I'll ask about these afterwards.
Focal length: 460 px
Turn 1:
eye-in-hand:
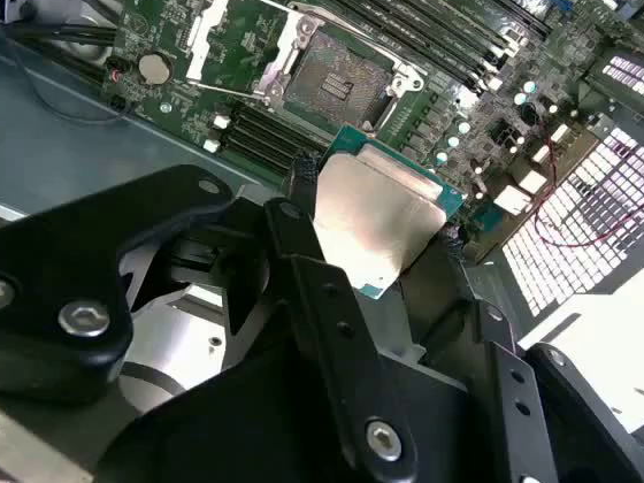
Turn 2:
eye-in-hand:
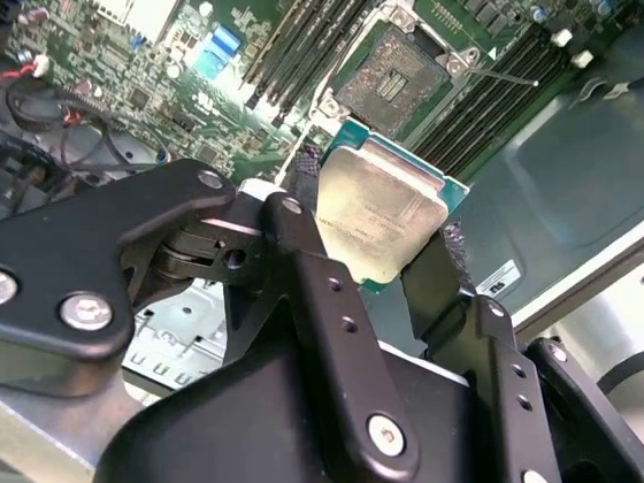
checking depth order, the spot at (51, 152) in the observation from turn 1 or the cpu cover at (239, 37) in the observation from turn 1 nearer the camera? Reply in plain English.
That's the spot at (51, 152) in the observation from turn 1.
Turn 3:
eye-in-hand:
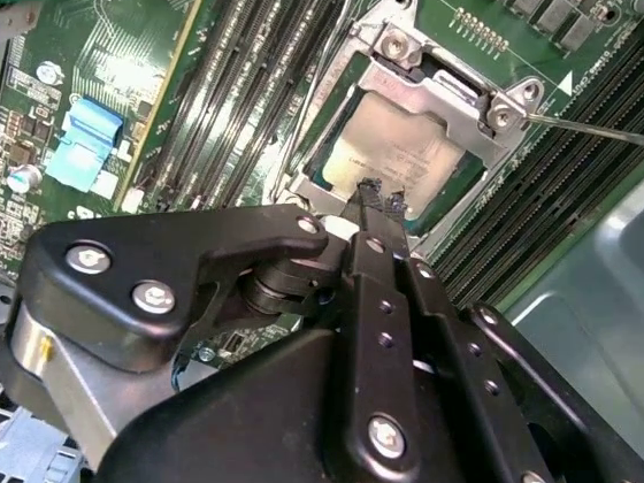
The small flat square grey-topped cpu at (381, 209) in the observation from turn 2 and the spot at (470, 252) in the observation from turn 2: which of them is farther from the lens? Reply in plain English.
That's the spot at (470, 252) in the observation from turn 2.
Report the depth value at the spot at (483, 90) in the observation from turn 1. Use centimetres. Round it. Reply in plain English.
Its depth is about 30 centimeters.
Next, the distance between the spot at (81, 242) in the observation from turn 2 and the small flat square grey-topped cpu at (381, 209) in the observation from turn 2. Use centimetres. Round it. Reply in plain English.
Straight line: 9 centimeters.
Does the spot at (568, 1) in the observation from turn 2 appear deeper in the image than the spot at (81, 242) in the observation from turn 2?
Yes.
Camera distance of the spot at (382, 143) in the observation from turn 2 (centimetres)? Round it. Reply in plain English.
14 centimeters.
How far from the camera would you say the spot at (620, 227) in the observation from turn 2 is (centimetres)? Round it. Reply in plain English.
Depth: 20 centimeters.
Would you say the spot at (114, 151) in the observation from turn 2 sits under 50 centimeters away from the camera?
Yes.
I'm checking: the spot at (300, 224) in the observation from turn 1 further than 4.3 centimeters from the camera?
Yes.
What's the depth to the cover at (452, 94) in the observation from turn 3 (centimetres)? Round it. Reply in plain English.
Its depth is about 15 centimeters.
